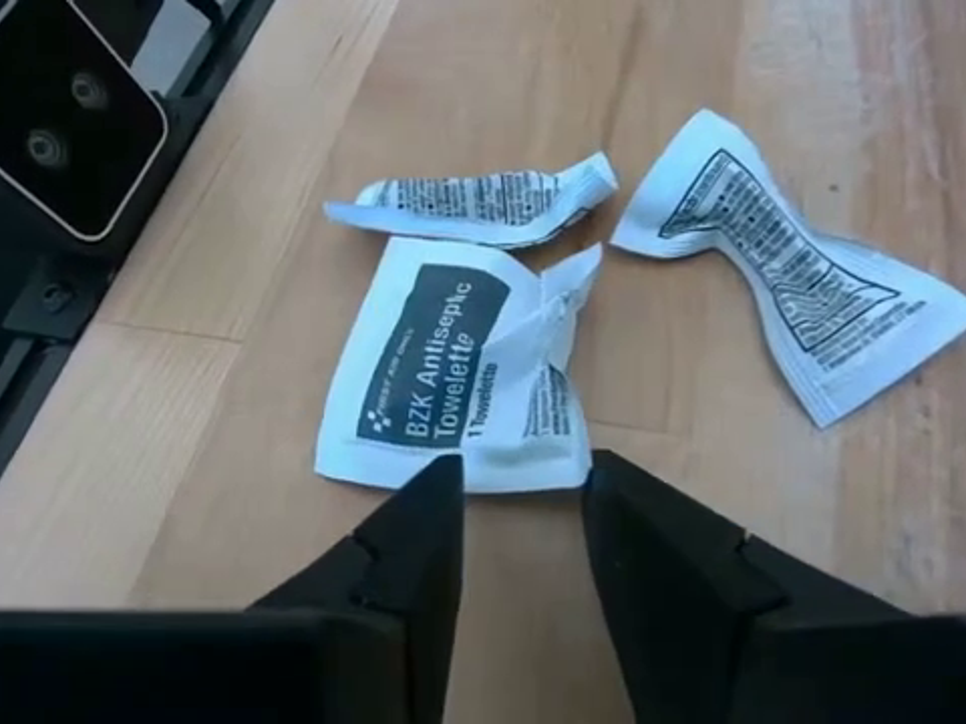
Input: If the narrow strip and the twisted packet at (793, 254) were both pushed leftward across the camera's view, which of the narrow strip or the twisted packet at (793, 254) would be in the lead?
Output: the narrow strip
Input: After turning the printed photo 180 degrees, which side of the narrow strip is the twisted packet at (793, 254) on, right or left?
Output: left
